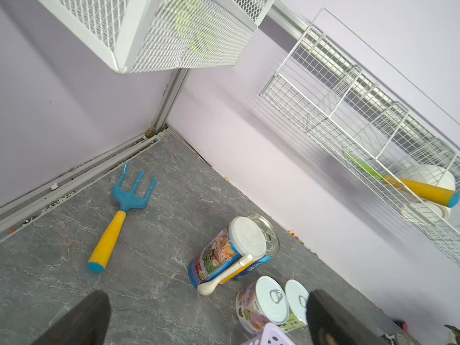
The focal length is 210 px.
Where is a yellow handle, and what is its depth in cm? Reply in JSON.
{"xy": [102, 254], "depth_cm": 30.8}
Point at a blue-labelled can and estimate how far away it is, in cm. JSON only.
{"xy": [273, 243], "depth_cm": 39.7}
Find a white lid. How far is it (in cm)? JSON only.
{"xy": [270, 296], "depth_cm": 37.7}
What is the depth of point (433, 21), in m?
0.391
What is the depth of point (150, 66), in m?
0.134
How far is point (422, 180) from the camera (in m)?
0.394
